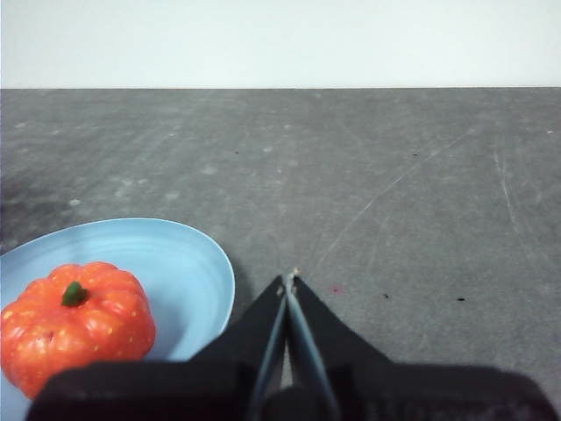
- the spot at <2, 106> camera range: 70.2cm.
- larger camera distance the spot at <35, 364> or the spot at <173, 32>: The spot at <173, 32>.
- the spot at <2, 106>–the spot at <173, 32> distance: 33.0cm.
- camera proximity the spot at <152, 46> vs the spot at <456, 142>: The spot at <456, 142>.
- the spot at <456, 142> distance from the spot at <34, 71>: 78.6cm.
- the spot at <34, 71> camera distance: 78.0cm.
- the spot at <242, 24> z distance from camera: 69.7cm.
